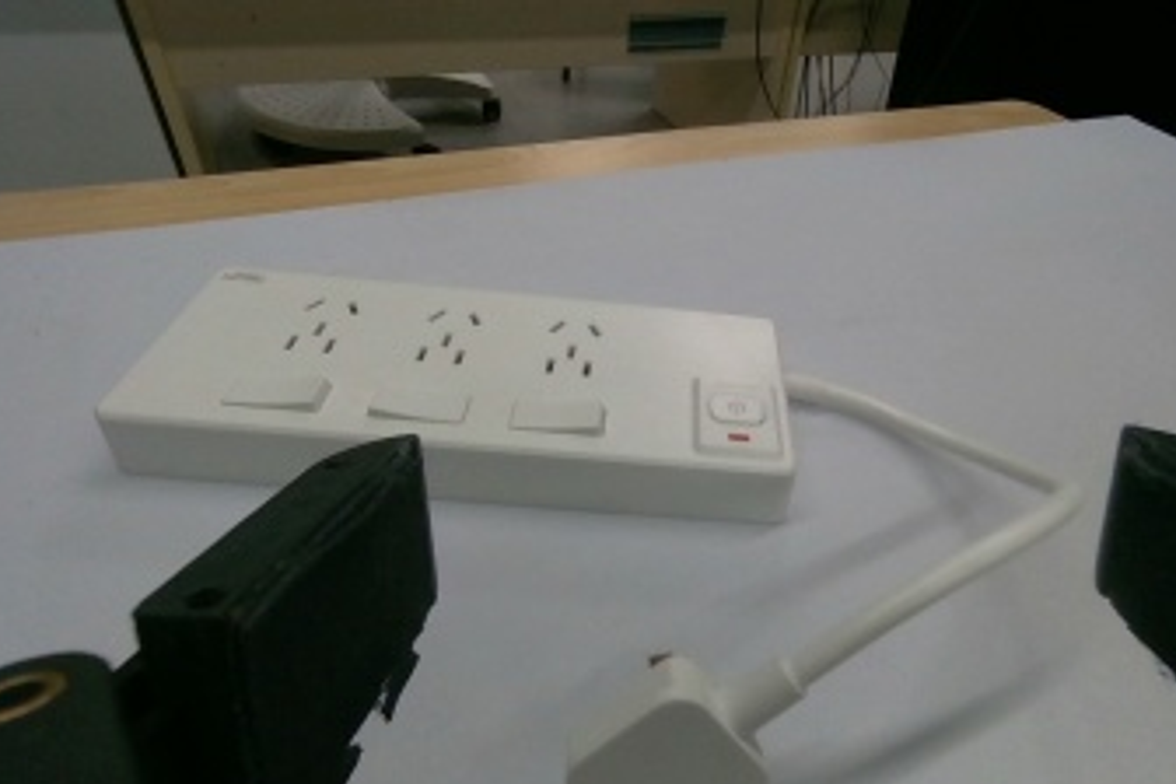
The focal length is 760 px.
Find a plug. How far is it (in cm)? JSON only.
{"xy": [666, 778], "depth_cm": 15.7}
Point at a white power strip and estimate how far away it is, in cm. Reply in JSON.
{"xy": [600, 407], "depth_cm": 24.9}
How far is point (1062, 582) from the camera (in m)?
0.25
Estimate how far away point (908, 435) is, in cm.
29.5
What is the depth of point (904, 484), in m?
0.28
